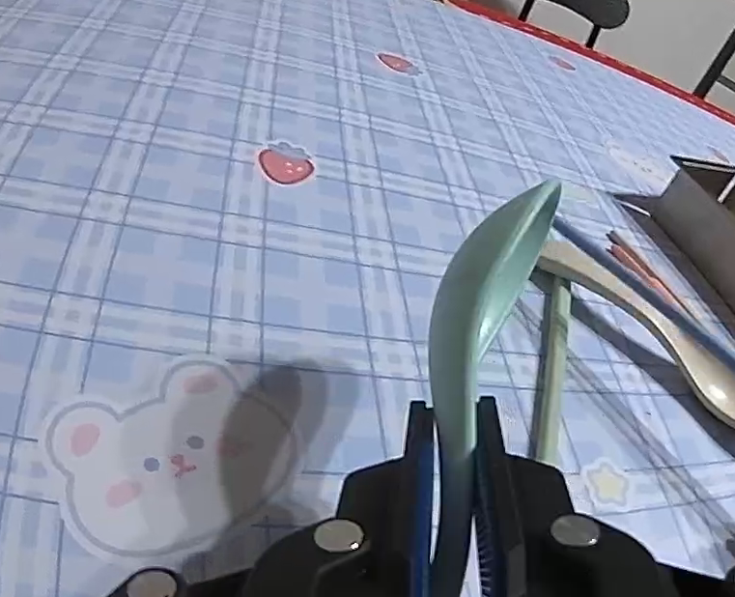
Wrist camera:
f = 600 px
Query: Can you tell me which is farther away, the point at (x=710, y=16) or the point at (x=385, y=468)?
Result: point at (x=710, y=16)
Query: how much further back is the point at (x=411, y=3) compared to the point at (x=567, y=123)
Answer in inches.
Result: 3.3
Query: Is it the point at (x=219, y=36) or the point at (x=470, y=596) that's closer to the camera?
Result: point at (x=470, y=596)
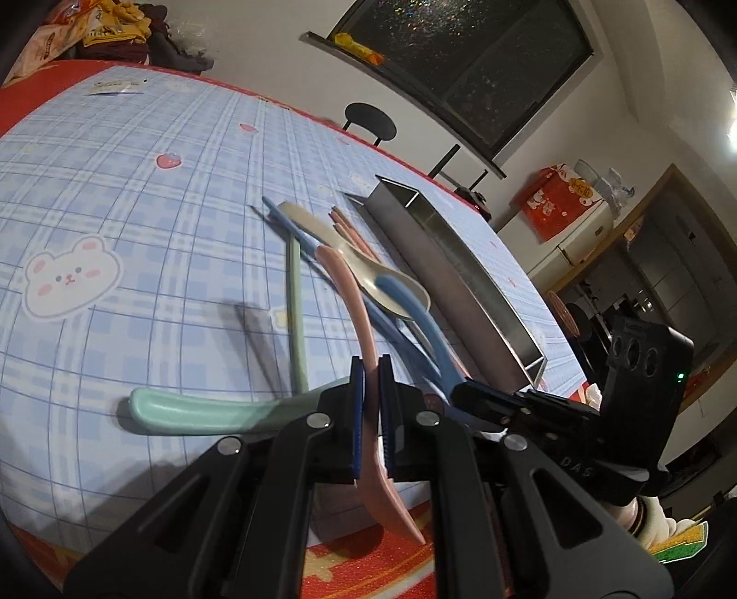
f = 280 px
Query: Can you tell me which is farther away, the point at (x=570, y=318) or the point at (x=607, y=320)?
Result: point at (x=607, y=320)
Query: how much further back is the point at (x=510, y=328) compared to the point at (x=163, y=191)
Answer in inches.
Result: 5.9
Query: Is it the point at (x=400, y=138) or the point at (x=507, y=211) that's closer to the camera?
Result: point at (x=400, y=138)
